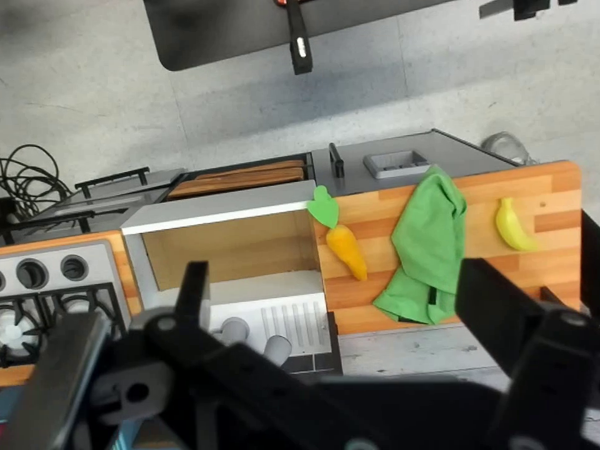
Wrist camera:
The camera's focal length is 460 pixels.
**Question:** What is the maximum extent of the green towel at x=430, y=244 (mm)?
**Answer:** close to 247 millimeters

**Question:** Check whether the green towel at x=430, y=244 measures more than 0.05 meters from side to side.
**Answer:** yes

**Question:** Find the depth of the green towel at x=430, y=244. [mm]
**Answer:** The camera is 728 millimeters from the green towel at x=430, y=244.

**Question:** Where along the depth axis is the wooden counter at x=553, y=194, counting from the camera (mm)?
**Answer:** Maybe 691 millimeters.

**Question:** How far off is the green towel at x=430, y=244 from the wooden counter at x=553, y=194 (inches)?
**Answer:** Roughly 7.5 inches in a straight line.

